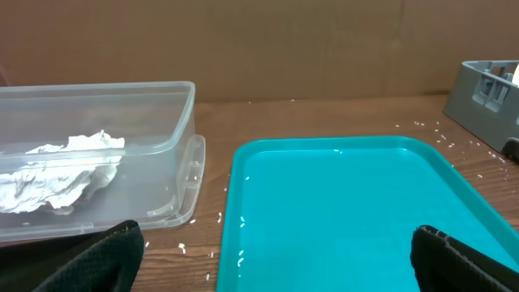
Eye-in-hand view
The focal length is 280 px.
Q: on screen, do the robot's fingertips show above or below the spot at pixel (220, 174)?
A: below
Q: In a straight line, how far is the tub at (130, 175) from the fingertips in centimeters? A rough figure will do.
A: 23 cm
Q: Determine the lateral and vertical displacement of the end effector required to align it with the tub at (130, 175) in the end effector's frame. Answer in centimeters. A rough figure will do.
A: 15 cm to the left and 8 cm down
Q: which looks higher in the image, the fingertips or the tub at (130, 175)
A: the tub at (130, 175)
